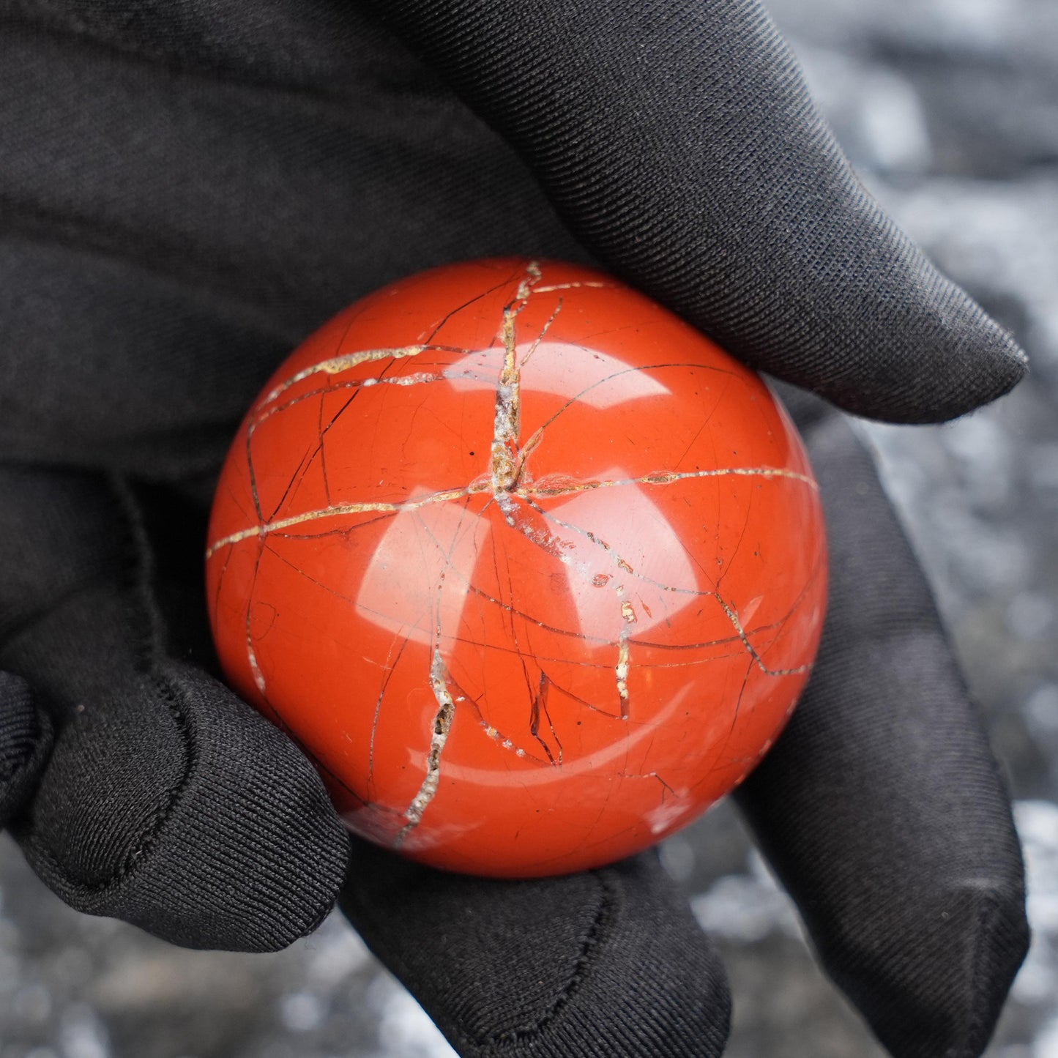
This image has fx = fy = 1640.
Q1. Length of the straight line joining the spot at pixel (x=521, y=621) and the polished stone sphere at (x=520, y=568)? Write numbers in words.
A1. five millimetres

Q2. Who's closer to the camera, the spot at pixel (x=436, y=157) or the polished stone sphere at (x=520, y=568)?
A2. the polished stone sphere at (x=520, y=568)

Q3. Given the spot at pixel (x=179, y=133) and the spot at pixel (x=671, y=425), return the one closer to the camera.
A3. the spot at pixel (x=671, y=425)

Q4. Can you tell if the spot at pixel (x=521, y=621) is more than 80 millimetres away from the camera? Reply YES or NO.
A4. YES

